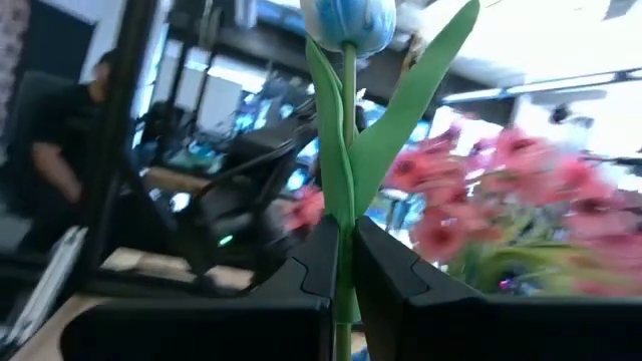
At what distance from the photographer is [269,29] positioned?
11.479 feet

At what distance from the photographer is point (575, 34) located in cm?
279.8

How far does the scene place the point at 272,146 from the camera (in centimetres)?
38.6

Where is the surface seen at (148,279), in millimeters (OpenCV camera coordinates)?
(-298, 177, 567)

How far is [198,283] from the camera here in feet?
1.931

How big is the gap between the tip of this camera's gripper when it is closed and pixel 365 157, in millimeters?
27

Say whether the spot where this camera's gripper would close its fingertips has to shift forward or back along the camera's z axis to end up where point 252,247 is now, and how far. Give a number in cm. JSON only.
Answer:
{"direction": "forward", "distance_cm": 26.6}

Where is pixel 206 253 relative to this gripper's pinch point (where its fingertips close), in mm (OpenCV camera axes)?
(-130, 61, 234)

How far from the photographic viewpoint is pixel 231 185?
37.5 centimetres

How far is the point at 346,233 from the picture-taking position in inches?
4.18

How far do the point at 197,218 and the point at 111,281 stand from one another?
0.331 m

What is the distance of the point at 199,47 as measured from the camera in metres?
3.303

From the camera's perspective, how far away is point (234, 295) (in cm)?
59.9

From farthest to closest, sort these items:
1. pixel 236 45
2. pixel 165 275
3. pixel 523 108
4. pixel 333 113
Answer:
1. pixel 523 108
2. pixel 236 45
3. pixel 165 275
4. pixel 333 113

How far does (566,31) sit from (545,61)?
468 millimetres

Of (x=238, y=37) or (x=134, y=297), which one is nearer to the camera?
(x=134, y=297)

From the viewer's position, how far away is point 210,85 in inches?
120.86

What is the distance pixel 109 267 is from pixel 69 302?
0.087 meters

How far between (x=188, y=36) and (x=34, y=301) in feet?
11.127

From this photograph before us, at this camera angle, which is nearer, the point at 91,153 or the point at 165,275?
the point at 91,153

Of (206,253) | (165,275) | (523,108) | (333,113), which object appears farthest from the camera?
(523,108)

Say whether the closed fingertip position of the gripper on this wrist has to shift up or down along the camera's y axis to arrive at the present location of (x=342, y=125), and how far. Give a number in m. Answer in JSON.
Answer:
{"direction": "up", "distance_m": 0.038}

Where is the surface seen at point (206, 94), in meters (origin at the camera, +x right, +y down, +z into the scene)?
(-1.059, -0.781, 3.051)

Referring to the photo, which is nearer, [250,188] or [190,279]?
[250,188]

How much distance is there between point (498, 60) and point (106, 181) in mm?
4170

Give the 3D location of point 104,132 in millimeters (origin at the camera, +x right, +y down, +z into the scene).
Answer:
(-316, -67, 478)

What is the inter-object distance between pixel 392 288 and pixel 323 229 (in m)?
0.033
